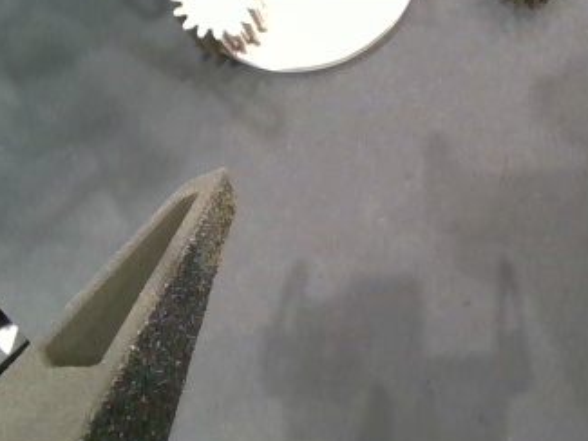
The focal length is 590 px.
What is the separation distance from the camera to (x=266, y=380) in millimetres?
304

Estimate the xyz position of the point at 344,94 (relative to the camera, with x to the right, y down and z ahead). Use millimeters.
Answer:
(27, -66, 310)

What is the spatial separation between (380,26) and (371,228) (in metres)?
0.106

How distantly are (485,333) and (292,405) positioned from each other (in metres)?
0.104

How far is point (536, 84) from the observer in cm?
29.3

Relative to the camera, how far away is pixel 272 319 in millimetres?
306

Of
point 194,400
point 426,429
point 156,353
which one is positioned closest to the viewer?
point 156,353

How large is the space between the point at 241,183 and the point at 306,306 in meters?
0.072

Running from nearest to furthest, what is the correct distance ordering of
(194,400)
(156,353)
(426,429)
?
(156,353) < (426,429) < (194,400)

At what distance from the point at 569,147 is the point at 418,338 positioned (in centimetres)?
12.7

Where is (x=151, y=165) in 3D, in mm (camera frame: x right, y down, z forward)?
(-72, -29, 324)

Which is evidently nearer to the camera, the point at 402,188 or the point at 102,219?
the point at 402,188

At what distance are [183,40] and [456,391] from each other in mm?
232

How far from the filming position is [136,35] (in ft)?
1.088

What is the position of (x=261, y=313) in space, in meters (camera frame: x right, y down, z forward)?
(-0.015, 0.047, 0.307)

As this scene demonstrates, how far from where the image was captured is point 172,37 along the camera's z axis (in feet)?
1.077

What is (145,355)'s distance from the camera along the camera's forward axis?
3.51 inches

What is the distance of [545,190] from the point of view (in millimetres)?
288

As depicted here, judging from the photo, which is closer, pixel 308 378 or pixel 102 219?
pixel 308 378

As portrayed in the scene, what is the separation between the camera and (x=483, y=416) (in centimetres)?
28.3

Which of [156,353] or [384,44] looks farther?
[384,44]

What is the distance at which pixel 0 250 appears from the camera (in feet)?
1.090

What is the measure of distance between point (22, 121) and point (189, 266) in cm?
26.8
